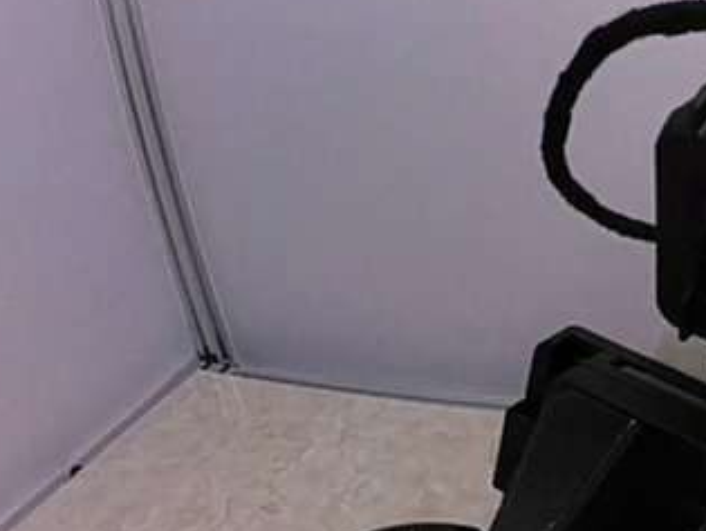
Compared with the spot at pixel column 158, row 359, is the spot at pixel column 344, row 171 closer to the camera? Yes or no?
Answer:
Yes
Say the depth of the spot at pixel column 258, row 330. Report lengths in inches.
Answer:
37.5
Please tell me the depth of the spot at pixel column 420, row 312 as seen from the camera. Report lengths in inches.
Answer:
32.1
